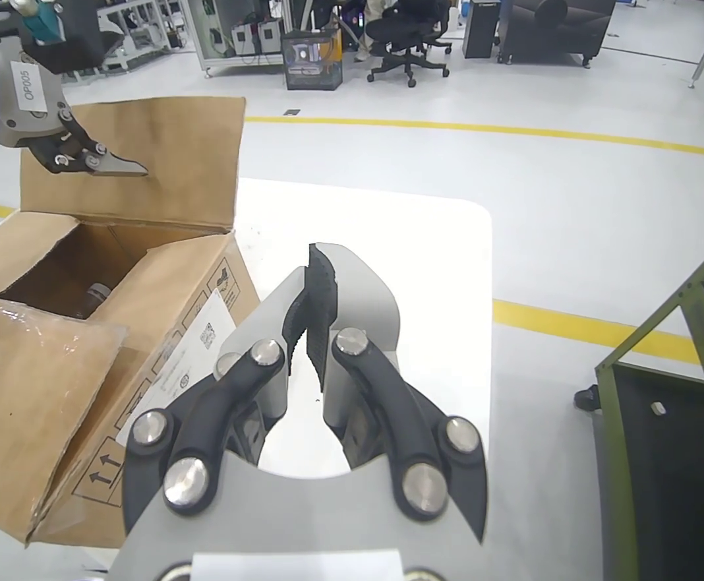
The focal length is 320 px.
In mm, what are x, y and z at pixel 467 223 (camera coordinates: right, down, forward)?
(175, -104, 513)

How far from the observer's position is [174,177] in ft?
0.883

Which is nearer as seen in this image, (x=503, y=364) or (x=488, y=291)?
(x=488, y=291)

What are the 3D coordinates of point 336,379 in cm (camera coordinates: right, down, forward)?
(-0.5, 2.4, 8.8)

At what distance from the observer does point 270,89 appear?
2721 mm

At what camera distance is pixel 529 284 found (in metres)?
1.241

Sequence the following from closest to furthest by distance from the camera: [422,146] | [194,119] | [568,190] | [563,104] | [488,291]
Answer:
[194,119] < [488,291] < [568,190] < [422,146] < [563,104]

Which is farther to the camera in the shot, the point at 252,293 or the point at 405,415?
the point at 252,293

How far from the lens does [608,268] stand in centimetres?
129.2

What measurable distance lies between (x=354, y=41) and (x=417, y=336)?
3.722 metres

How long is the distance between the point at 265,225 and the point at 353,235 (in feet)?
0.511

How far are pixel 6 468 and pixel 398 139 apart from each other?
7.117ft

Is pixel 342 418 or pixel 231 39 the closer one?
pixel 342 418

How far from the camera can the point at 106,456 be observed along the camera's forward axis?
0.192 meters

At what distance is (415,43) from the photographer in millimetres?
2492

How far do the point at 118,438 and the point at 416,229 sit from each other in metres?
0.446

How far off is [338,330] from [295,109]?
2.730m

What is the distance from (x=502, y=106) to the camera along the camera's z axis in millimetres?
2258

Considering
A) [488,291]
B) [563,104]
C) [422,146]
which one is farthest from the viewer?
[563,104]

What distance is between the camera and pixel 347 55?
318.5cm

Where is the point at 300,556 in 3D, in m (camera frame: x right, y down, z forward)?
(-0.008, 0.043, 0.051)

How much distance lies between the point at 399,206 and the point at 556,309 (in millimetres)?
904

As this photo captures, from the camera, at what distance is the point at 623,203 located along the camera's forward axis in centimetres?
154.7
